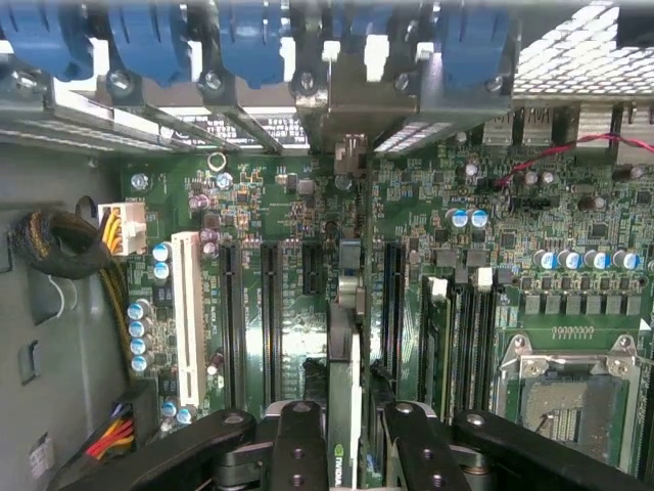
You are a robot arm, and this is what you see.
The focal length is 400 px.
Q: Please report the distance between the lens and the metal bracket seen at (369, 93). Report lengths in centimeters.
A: roughly 9.0 cm
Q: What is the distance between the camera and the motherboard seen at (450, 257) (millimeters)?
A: roughly 200 mm
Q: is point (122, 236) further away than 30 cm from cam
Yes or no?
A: no
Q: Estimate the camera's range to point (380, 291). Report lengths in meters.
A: roughly 0.204 m
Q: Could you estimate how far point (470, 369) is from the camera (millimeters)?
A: roughly 211 mm
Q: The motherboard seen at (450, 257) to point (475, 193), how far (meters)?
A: roughly 0.034 m
